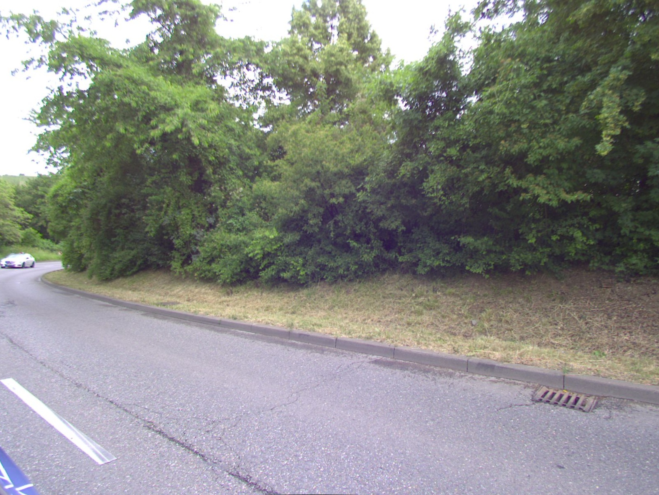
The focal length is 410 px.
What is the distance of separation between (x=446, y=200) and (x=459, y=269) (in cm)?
149

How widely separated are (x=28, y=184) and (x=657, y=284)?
86425 millimetres

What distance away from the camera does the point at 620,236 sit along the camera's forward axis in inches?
271

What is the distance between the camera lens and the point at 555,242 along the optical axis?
697 centimetres

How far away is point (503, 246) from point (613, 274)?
1605 mm

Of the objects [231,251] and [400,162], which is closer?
[400,162]

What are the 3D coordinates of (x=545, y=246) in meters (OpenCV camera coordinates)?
(3.61, -0.01, 7.00)

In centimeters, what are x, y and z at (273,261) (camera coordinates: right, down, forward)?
(-143, 35, 1043)

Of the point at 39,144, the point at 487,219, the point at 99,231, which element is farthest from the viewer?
the point at 99,231

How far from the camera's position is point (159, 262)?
16.4 meters

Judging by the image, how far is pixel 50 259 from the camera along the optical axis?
56541 mm

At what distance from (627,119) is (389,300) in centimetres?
467

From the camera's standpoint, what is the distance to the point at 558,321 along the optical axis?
6.06 meters

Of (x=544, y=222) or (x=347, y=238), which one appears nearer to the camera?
(x=544, y=222)

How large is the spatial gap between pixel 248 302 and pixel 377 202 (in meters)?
4.20

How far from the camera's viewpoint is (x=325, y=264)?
375 inches

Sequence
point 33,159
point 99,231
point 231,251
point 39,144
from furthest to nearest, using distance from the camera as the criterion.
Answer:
1. point 99,231
2. point 33,159
3. point 39,144
4. point 231,251

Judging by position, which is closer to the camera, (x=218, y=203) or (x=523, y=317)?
(x=523, y=317)

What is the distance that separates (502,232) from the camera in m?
7.65

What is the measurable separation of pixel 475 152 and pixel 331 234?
4.32 m

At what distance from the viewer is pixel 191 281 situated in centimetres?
1338

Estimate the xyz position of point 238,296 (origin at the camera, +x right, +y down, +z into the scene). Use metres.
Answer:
(-2.42, 1.26, 10.82)

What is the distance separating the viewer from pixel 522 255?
6777mm
